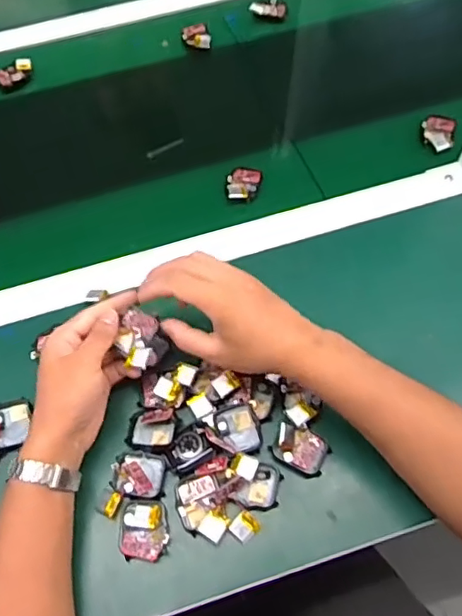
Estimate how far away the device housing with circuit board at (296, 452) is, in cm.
48.2
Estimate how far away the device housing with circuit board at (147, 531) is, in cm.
46.2
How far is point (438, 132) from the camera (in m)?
0.66
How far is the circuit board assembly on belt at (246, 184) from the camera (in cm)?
63.9
